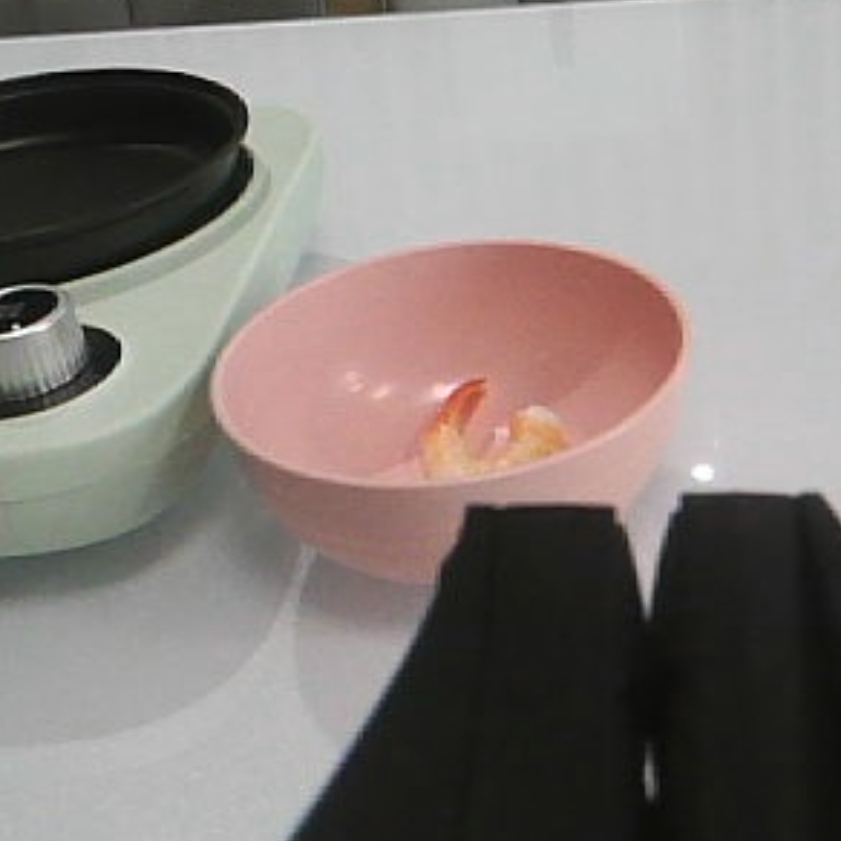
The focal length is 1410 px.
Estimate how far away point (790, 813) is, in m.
0.082
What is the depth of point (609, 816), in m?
0.077
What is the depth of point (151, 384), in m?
0.388
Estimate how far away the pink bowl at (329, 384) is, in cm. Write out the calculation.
Real size ≈ 12.8 cm
Edge pixels: (248, 477), (682, 312)
Size in the image = √((682 − 248)² + (477 − 312)²) = 464 px
Distance = focal length × real size ÷ size in the image = 1410 × 12.8 ÷ 464 = 38.9 cm
